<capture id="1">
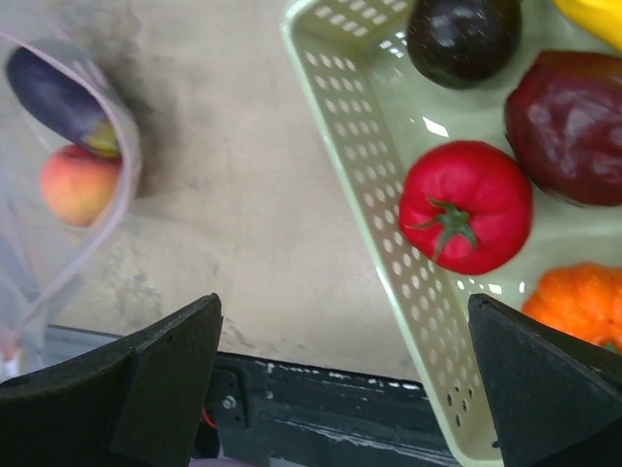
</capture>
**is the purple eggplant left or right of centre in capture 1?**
Left.

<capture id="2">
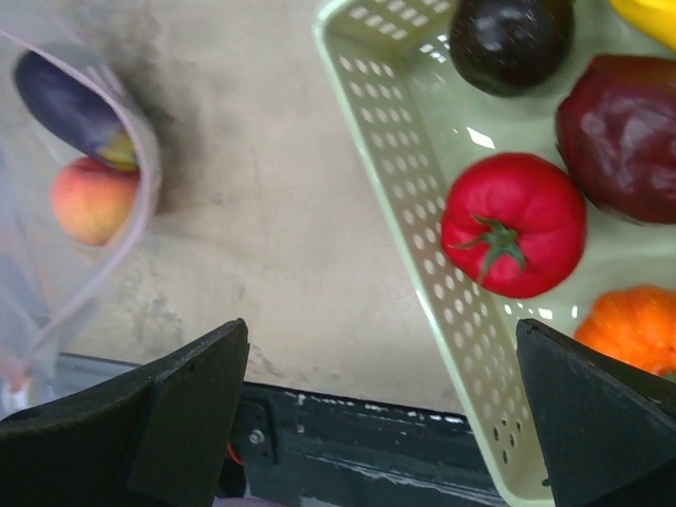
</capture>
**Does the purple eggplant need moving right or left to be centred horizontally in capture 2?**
Right.

